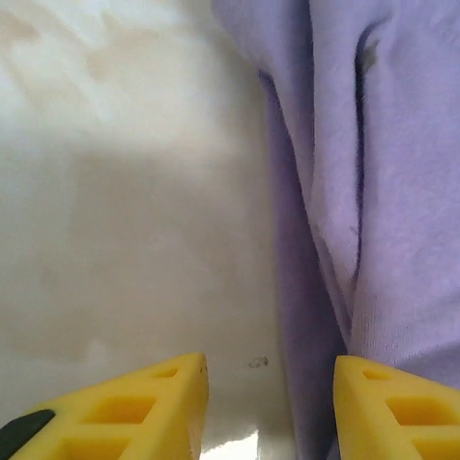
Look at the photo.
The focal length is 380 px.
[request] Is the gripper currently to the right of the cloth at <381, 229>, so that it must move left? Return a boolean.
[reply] False
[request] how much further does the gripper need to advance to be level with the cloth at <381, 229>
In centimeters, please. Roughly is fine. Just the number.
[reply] 3
